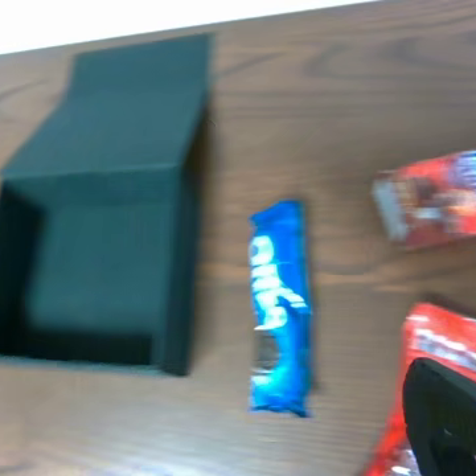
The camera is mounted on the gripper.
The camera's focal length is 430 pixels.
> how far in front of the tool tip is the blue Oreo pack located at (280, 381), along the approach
185 millimeters
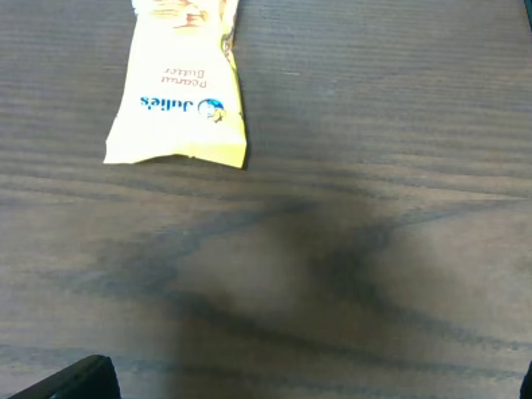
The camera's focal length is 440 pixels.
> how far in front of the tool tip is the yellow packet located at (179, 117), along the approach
137 millimeters
